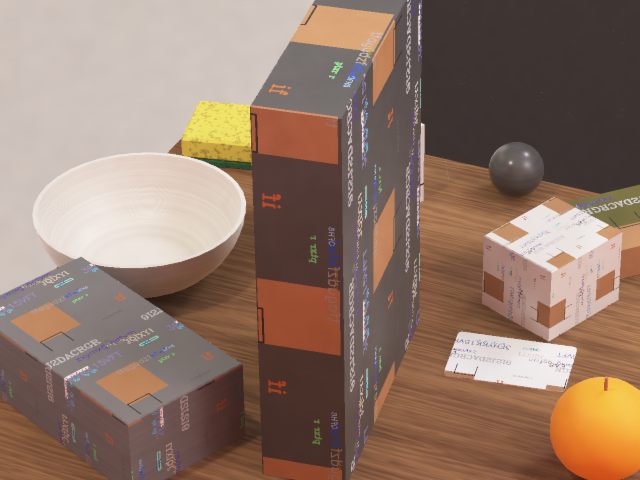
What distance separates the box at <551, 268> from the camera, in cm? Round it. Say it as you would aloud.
one hundred seventy-nine centimetres

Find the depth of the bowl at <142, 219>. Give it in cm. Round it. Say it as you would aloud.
one hundred ninety-four centimetres

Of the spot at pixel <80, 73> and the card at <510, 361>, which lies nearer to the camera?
the card at <510, 361>

